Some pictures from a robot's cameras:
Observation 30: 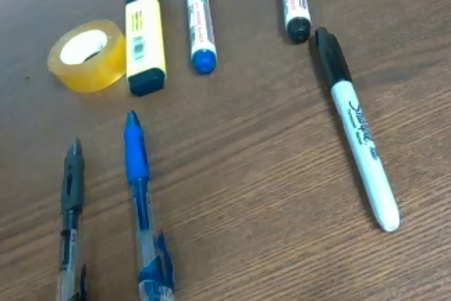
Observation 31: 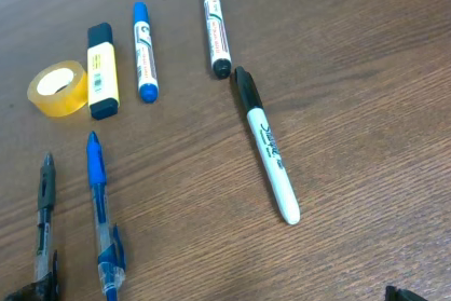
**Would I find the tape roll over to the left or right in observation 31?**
left

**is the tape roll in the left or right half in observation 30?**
left

